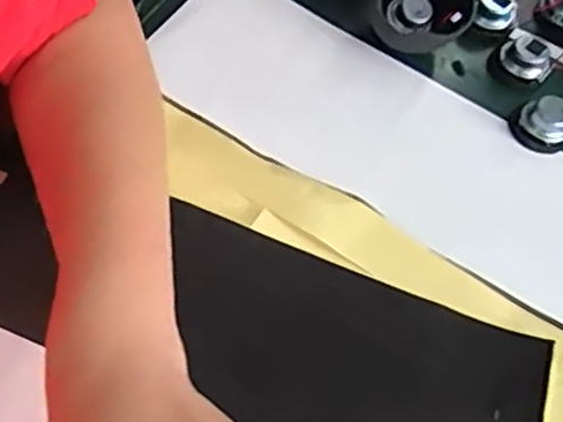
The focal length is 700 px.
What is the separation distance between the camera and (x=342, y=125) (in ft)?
1.628

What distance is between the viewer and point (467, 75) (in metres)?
0.503

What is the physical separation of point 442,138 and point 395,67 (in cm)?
5.5

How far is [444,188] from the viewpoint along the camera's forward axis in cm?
48.8

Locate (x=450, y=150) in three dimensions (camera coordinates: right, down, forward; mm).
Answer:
(99, -35, 486)

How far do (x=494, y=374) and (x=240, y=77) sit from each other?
0.819ft

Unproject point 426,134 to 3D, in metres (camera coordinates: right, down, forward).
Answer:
(0.086, -0.046, 0.489)

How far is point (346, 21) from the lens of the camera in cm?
49.6

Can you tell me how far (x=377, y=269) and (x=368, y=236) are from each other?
19 millimetres

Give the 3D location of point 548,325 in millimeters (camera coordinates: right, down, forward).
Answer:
(133, 62, 403)

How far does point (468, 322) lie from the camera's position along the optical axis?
1.299 ft

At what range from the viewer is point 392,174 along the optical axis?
1.617 ft

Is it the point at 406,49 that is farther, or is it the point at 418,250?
the point at 406,49

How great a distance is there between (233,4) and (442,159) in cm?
17.1

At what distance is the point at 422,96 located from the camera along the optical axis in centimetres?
49.1

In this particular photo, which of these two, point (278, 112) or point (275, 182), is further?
point (278, 112)

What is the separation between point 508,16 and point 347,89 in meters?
0.113

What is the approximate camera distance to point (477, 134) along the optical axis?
19.10 inches

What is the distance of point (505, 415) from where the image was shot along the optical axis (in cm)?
36.6

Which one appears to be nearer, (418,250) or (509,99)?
(418,250)

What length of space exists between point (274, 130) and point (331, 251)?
133mm
